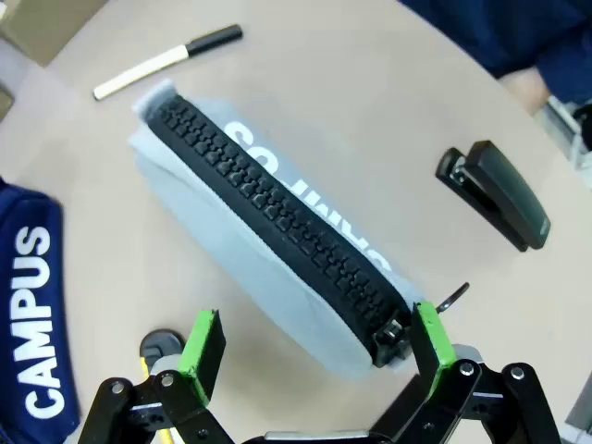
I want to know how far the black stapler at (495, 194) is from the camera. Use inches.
9.1 in or so.
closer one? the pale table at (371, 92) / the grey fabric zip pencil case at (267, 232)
The grey fabric zip pencil case is closer to the camera.
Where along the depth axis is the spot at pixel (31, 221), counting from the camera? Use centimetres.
About 19.3 cm from the camera.
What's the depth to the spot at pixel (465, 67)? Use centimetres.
About 28.7 cm from the camera.
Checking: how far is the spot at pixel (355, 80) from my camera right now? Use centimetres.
I'd say 26.9 cm.
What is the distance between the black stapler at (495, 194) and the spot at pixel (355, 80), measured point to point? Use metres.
approx 0.150 m
